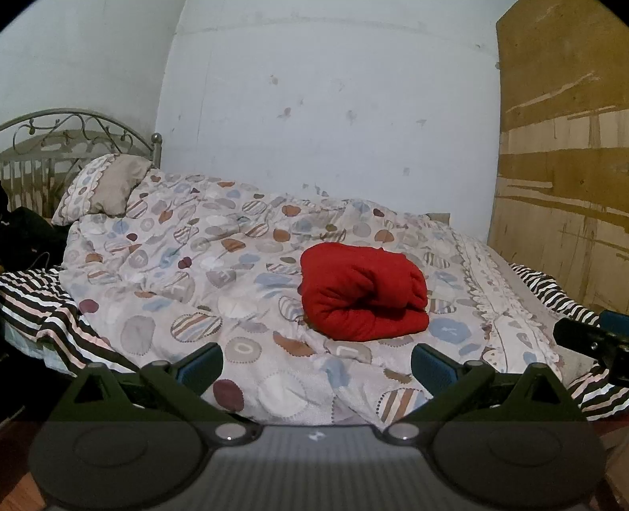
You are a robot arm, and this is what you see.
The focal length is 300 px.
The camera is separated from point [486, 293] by five hundred seventy-two millimetres.
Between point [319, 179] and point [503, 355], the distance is one thousand five hundred seventy-three millimetres.
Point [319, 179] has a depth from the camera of one thousand seven hundred sixty millimetres.
